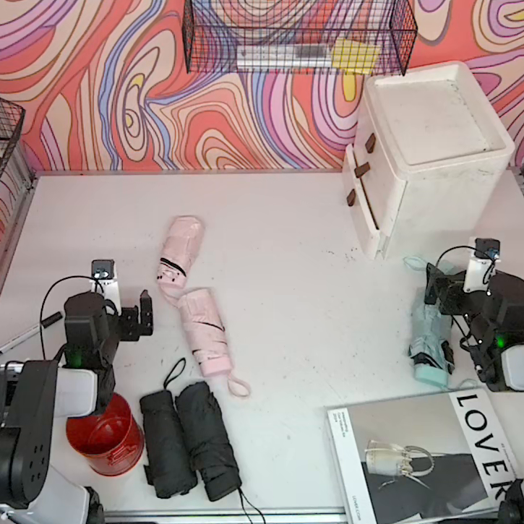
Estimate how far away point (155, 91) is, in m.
1.107
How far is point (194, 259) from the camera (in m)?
1.067
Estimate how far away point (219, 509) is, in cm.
78.6
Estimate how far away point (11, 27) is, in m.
0.987
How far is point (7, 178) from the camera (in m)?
1.209
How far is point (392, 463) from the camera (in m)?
0.789
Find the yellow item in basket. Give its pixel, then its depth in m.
(347, 51), 0.920 m
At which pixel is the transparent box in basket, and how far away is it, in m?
(299, 56), 0.838 m
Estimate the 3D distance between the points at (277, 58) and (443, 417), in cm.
62.3
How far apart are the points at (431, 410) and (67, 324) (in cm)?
56.9
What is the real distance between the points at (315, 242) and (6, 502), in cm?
76.3
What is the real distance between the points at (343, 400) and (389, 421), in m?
0.090
